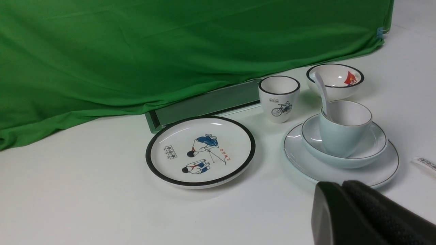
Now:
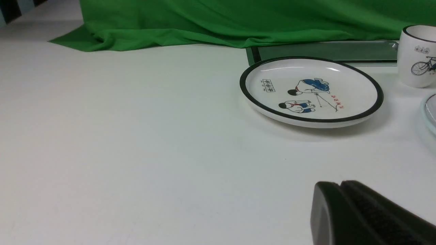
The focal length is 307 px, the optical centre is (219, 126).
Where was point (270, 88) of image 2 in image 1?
[173, 154]
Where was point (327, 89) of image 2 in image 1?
[216, 143]
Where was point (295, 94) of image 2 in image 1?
[193, 155]
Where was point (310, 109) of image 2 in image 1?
[206, 168]
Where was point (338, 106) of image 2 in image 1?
[226, 158]
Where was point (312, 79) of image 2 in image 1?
[204, 136]
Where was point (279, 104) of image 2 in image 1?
[182, 170]
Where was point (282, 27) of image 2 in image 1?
[171, 87]
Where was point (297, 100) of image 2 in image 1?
[196, 161]
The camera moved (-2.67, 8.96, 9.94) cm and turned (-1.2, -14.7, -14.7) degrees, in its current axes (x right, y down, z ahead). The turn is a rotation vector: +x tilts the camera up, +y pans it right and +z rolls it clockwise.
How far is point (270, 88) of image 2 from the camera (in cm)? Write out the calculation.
In image 1: (173, 154)
Lens distortion: small
Without the rotation = (173, 154) rotated by (1.2, 14.7, 14.7) degrees = (247, 145)
Disparity in y = 145 - 88 = 57 px
Pixels from centre = 145 - 126 = 19 px
Depth = (focal length * move down - pixels from centre * move ahead) / disparity = (307 * 8.96 - 19 * 9.94) / 57 = (2750.72 - 188.86) / 57 = 2561.86 / 57 = 44.9 cm
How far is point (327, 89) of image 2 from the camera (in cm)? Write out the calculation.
In image 1: (216, 143)
Lens distortion: small
Without the rotation = (216, 143) rotated by (1.2, 14.7, 14.7) degrees = (292, 146)
Disparity in y = 146 - 89 = 57 px
Pixels from centre = 146 - 126 = 20 px
Depth = (focal length * move down - pixels from centre * move ahead) / disparity = (307 * 8.96 - 20 * 9.94) / 57 = (2750.72 - 198.8) / 57 = 2551.92 / 57 = 44.8 cm
